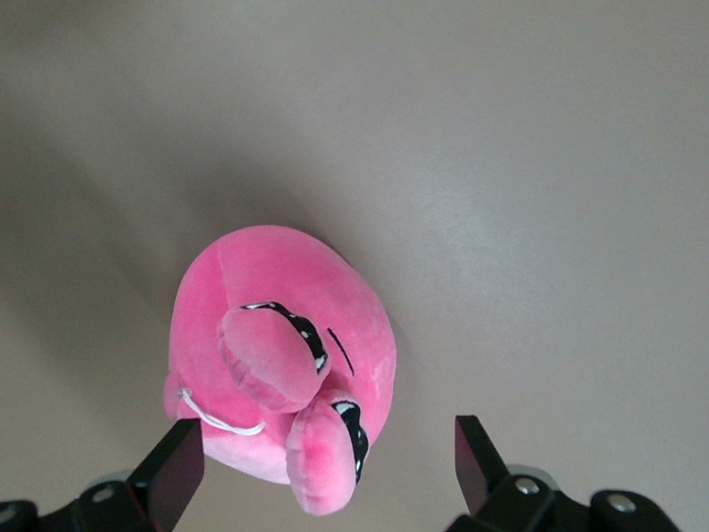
distance from camera to the toy at [284, 351]?
[A] 59.2 cm
[B] 33.3 cm
[C] 18.8 cm
[D] 105.2 cm
Answer:
[C] 18.8 cm
From the wrist cam's point of view, where is the toy at [284, 351] relative to the gripper's aim, horizontally and vertically?
[A] 2.1 cm right, 2.0 cm down
[B] 2.1 cm left, 2.0 cm down
[C] 2.1 cm left, 2.0 cm up
[D] 2.1 cm right, 2.0 cm up
Answer:
[C] 2.1 cm left, 2.0 cm up
